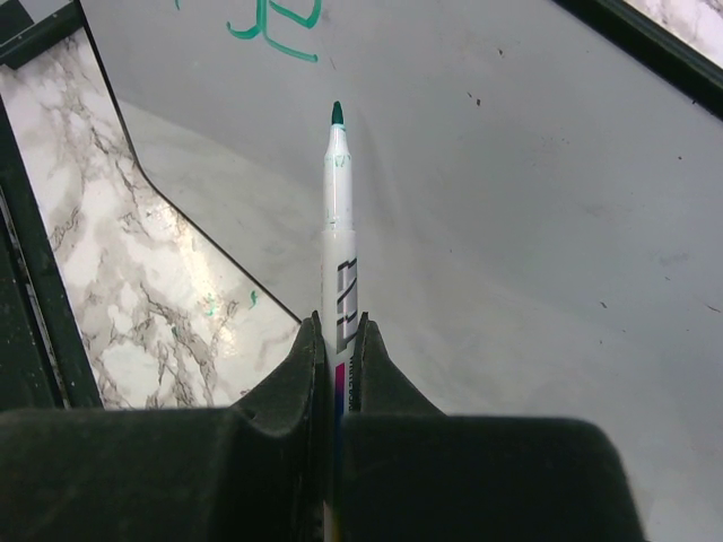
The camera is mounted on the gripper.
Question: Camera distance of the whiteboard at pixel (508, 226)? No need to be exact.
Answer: 0.15 metres or so.

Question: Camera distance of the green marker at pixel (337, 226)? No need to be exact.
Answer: 0.12 metres or so.

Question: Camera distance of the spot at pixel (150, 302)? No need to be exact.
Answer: 0.36 metres or so.

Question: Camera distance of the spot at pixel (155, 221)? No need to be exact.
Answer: 0.38 metres or so.

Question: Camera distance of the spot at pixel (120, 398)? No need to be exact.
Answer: 0.35 metres or so.

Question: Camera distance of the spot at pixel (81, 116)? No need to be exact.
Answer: 0.39 metres or so.

